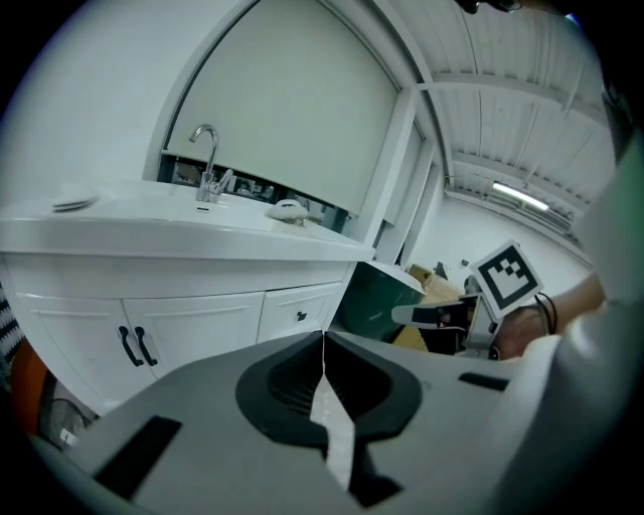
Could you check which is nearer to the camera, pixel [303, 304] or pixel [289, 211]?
pixel [303, 304]

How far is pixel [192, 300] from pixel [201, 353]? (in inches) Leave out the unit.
7.1

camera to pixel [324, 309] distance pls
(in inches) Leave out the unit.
22.2

